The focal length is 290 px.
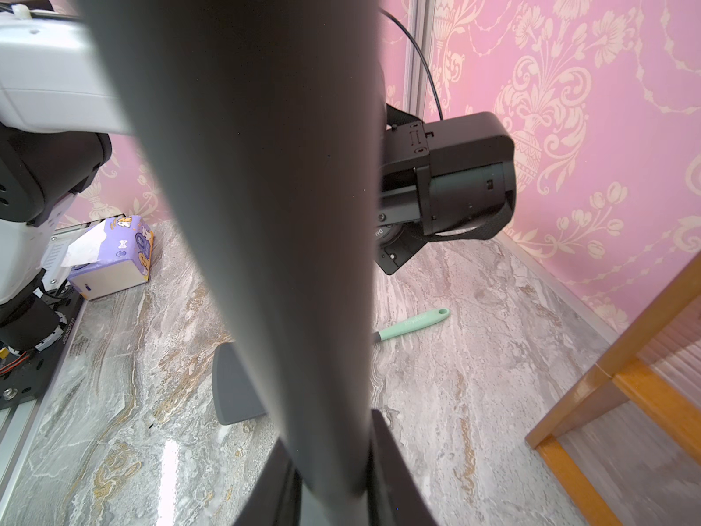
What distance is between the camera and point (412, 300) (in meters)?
0.453

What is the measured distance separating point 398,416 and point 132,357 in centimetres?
37.0

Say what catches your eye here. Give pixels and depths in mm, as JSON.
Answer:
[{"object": "kitchen utensil rack", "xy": [629, 373], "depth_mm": 201}]

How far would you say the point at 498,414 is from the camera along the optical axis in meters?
0.341

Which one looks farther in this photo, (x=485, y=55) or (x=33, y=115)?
(x=485, y=55)

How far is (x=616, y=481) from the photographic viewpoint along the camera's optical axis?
0.976ft

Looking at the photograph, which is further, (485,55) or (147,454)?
(485,55)

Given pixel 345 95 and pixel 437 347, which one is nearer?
pixel 345 95

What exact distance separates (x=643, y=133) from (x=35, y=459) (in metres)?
0.756

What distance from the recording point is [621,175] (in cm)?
36.6

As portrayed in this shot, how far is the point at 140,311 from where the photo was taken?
45.4 cm

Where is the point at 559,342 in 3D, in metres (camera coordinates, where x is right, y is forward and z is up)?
(0.265, 0.398, -0.095)

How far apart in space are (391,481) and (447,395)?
322 mm

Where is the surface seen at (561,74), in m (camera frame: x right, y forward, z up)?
(0.273, 0.400, 0.229)

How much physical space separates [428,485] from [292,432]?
30.5 cm

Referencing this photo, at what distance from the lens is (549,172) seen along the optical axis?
45.2 cm

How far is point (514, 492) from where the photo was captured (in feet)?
0.966

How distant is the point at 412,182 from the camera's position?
0.652 feet
